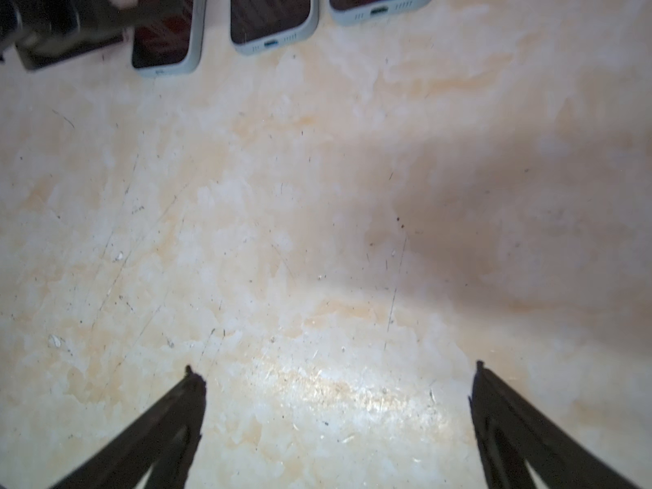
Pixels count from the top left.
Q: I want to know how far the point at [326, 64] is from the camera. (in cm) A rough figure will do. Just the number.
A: 20
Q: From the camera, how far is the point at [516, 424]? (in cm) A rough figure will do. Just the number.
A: 7
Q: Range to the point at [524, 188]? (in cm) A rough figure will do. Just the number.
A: 15
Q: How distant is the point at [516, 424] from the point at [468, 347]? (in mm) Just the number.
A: 93
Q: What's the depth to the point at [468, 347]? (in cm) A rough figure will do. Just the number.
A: 16
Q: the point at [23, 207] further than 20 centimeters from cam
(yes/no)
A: yes
